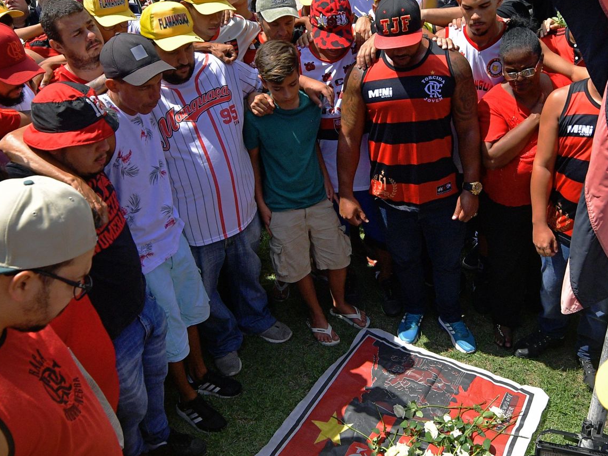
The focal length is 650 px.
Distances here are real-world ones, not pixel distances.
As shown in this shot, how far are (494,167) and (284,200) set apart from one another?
134 cm

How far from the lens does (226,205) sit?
12.6 feet

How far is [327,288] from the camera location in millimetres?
4960

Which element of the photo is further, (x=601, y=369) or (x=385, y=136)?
(x=385, y=136)

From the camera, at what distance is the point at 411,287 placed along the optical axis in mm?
4453

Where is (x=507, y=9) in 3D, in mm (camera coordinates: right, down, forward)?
(1546, -1658, 4738)

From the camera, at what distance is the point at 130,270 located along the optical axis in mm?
3115

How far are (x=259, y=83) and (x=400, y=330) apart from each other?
6.30ft

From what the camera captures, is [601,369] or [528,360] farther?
[528,360]

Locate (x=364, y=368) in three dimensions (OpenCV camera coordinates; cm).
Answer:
(40, 90, 420)

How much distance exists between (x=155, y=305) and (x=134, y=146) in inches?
32.7

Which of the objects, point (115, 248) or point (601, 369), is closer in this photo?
point (601, 369)

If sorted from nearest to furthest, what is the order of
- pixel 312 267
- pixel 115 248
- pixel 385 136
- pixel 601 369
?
pixel 601 369 → pixel 115 248 → pixel 385 136 → pixel 312 267

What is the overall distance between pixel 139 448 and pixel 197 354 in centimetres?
77

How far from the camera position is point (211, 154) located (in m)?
3.71

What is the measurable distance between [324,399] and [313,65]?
2.24 metres

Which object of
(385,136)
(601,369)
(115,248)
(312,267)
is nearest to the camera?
(601,369)

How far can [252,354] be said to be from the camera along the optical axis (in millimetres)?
4463

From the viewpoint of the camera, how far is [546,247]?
3669 millimetres

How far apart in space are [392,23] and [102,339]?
7.48 feet

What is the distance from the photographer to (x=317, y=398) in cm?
398

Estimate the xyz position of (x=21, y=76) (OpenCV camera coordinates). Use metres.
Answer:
(-1.60, -0.88, 3.84)

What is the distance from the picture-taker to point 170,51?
3.58 meters
